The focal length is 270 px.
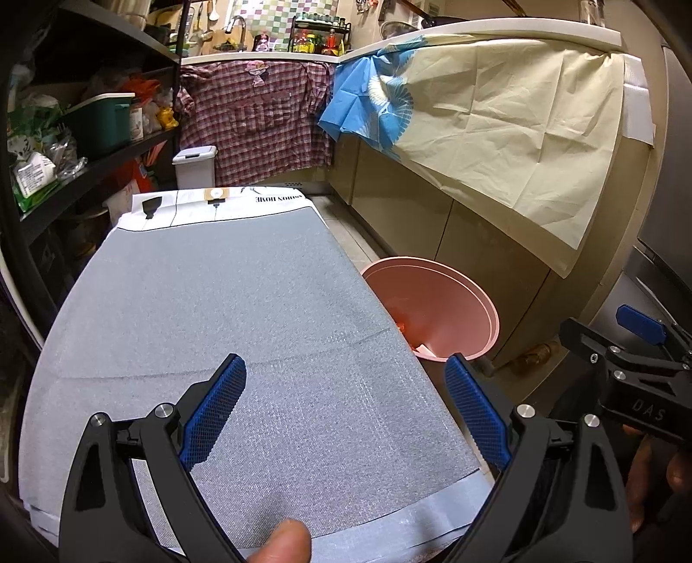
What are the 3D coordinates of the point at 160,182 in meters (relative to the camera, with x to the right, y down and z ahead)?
(-0.872, -0.469, 0.962)

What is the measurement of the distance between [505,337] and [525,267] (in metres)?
0.16

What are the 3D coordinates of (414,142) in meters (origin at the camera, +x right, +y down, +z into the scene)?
(0.171, -0.348, 0.586)

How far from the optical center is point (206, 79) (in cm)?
85.0

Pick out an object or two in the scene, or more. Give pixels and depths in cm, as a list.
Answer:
- pink bin (450,303): 50.9 cm
- whole grey mat (242,325): 27.7 cm

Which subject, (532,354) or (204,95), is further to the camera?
(204,95)

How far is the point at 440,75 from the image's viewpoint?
17.65 inches

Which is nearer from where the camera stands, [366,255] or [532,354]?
[532,354]

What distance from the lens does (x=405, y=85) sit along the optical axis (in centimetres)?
55.9

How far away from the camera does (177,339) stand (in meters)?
0.24

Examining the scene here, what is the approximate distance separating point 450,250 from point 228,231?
508 mm

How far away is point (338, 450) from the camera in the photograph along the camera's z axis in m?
0.18

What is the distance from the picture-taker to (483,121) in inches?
16.06

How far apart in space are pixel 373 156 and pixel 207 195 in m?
0.64

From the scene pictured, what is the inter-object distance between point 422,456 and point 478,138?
0.53 metres

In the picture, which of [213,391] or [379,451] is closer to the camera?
[213,391]

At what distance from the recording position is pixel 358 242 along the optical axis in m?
1.12

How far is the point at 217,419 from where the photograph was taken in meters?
0.08
